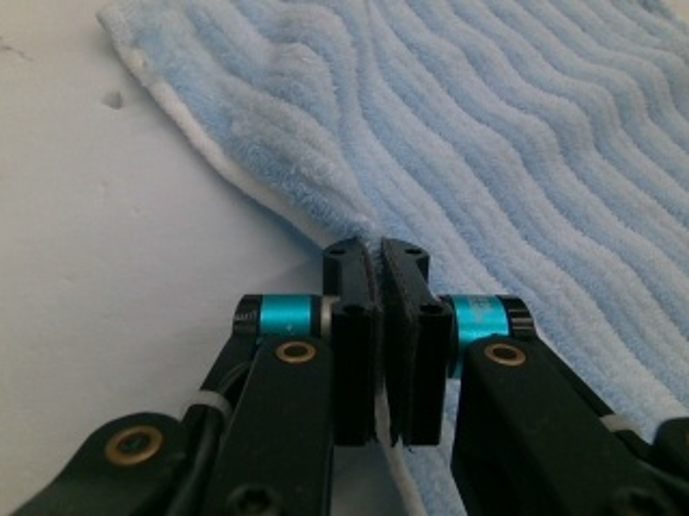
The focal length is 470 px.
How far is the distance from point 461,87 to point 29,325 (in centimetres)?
15.5

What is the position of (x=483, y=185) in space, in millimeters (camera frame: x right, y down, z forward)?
(44, -23, 150)

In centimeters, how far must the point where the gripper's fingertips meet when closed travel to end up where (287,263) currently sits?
2.0

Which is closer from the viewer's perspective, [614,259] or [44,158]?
[44,158]

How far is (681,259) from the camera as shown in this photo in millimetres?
154

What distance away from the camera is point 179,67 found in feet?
0.43

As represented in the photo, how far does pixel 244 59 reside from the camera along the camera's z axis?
139 mm

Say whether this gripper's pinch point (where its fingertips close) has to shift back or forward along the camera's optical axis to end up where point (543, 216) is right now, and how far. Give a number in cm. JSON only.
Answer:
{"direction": "forward", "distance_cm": 3.5}

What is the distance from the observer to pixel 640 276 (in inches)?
5.75

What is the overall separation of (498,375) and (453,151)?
0.10 m

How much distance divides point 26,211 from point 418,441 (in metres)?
0.10

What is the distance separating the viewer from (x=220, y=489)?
4.7 centimetres

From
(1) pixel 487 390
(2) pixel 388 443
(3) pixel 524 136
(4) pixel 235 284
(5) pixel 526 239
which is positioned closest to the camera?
(1) pixel 487 390

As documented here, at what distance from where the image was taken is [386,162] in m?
0.14

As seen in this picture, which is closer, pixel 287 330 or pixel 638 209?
pixel 287 330

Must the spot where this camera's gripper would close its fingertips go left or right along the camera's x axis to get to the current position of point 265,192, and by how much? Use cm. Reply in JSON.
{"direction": "left", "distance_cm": 2.3}

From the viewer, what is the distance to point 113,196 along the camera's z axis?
4.54 inches

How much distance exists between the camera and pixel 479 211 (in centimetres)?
14.3

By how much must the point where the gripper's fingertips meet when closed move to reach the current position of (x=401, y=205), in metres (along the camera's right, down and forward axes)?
(0.012, -0.023, 0.023)

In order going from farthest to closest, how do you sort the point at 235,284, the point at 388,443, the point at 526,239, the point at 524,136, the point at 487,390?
the point at 524,136 > the point at 526,239 > the point at 235,284 > the point at 388,443 > the point at 487,390

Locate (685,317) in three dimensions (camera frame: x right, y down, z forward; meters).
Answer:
(0.101, 0.017, 0.141)

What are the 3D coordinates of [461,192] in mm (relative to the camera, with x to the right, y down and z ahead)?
(36, -20, 146)

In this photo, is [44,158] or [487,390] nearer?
[487,390]

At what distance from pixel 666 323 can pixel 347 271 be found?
107 mm

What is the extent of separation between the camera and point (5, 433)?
0.09 meters

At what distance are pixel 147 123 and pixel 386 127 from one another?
7.3 centimetres

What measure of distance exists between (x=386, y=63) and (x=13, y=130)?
0.391 feet
